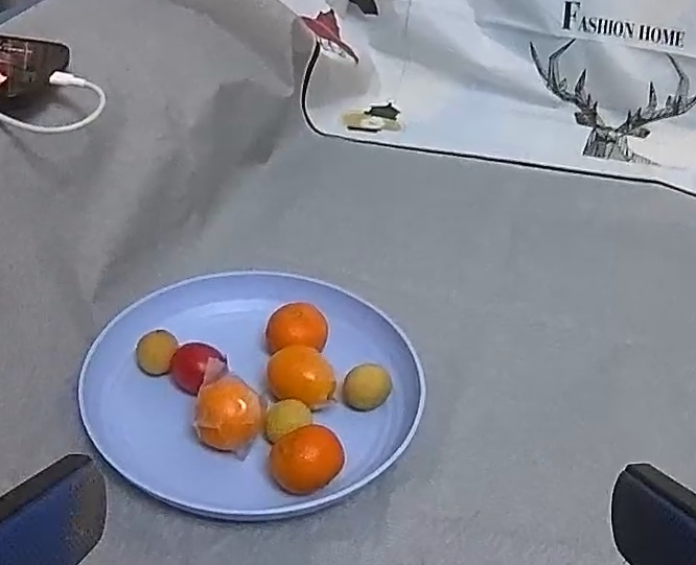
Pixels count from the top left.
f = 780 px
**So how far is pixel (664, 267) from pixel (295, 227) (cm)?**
My estimate is 29.6 centimeters.

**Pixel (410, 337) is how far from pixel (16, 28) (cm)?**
Just about 35.6 centimeters.

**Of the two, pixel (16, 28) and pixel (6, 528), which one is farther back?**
Pixel (16, 28), it's more distant.

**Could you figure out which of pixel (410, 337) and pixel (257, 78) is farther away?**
pixel (257, 78)

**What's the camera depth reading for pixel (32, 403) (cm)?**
It's about 40.6 centimeters away.

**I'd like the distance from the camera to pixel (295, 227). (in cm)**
62.0 centimeters.

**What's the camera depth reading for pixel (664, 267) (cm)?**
Approximately 58.9 centimeters.

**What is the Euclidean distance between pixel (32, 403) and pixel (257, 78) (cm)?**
I get 33.8 centimeters.

